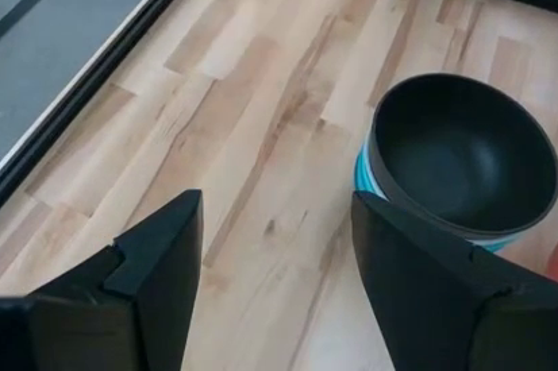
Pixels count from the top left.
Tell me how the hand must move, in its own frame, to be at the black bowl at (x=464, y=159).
20.1 centimeters right, 10.8 centimeters down, 27.8 centimeters forward
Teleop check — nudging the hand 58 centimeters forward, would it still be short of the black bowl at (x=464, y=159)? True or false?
False
